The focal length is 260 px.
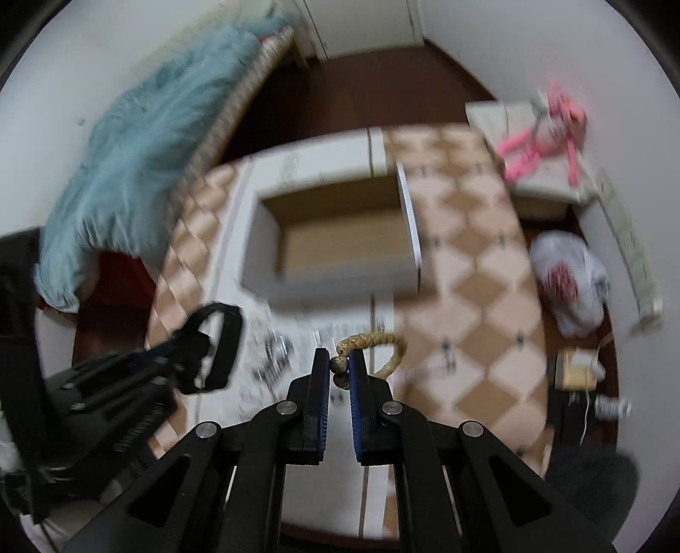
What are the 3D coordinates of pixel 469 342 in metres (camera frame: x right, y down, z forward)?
(0.134, 0.054, 0.240)

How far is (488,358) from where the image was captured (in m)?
0.228

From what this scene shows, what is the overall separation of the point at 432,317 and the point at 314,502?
9.51 inches

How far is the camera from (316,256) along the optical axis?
0.324m

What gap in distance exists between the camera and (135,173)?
383mm

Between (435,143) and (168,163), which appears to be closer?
(435,143)

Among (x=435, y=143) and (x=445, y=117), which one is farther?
(x=445, y=117)

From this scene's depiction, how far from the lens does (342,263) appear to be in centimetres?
31.0

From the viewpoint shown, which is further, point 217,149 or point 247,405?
point 217,149

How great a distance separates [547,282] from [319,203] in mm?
597

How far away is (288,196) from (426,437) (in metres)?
0.298

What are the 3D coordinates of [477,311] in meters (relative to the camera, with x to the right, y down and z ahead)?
(0.146, 0.024, 0.248)

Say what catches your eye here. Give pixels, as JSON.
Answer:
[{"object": "bead bracelet", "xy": [372, 341]}]

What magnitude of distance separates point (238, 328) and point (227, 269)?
231 millimetres

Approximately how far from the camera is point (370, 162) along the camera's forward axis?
0.364m

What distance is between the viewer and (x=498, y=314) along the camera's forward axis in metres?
0.240

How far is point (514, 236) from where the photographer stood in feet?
0.864

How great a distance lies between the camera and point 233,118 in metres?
0.674
